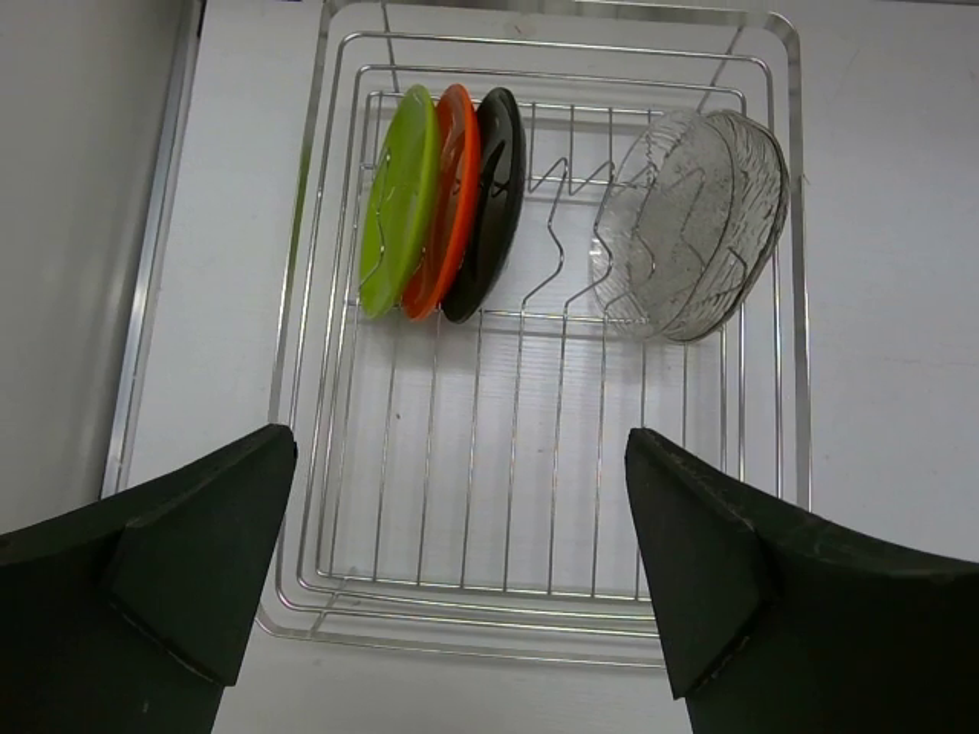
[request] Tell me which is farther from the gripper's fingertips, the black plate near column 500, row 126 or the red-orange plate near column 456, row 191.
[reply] black plate
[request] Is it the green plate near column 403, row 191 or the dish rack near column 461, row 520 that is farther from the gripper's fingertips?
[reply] dish rack
